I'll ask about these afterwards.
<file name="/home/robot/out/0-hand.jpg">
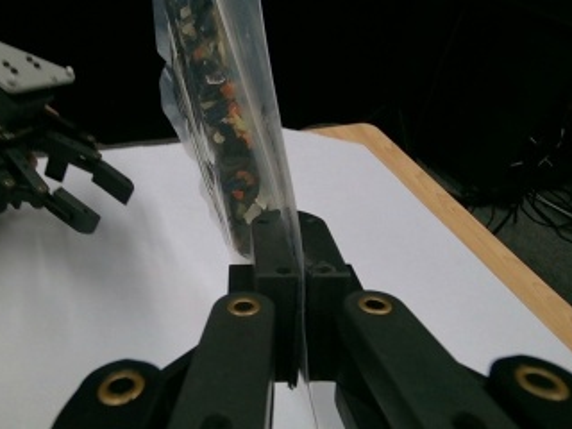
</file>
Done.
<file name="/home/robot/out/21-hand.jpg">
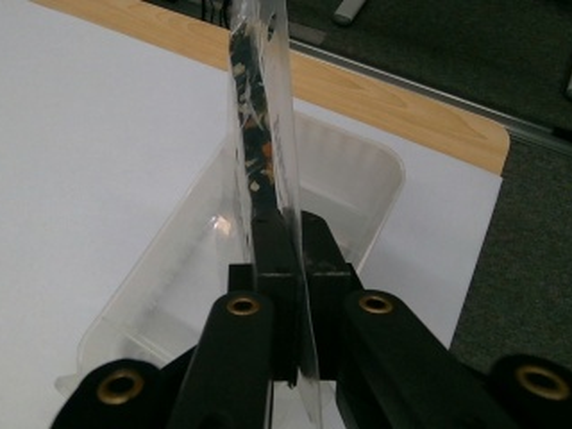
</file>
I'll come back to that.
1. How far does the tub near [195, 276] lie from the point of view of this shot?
32 cm
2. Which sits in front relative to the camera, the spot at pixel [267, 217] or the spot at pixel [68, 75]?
the spot at pixel [267, 217]
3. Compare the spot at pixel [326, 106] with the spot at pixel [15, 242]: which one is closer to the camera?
the spot at pixel [15, 242]
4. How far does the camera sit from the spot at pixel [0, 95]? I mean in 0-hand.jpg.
26 cm
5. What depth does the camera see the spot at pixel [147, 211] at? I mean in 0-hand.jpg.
42 cm
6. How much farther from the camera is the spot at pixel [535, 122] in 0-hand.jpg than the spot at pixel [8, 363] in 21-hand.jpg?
109 cm
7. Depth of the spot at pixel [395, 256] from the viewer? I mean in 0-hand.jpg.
44 cm
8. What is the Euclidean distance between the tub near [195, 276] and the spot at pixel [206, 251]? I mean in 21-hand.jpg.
2 cm
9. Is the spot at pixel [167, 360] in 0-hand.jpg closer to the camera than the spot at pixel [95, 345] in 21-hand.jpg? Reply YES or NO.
NO
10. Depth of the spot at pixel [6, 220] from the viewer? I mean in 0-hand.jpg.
38 cm
